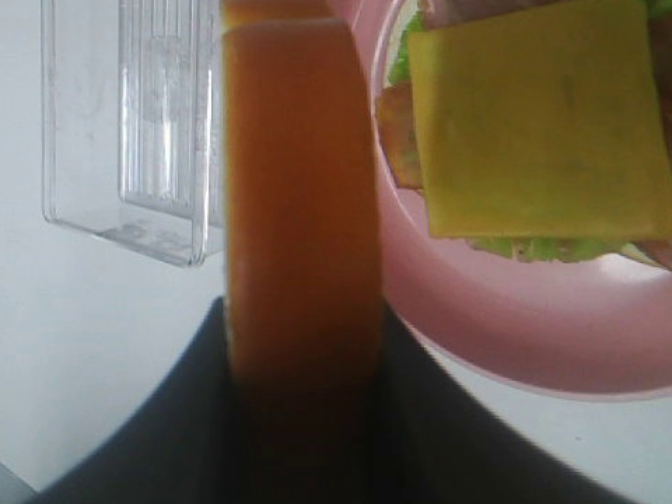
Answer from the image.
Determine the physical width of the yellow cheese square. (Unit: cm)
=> 8.2 cm
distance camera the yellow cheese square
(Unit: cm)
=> 23.8 cm
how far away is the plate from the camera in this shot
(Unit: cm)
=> 26.0 cm
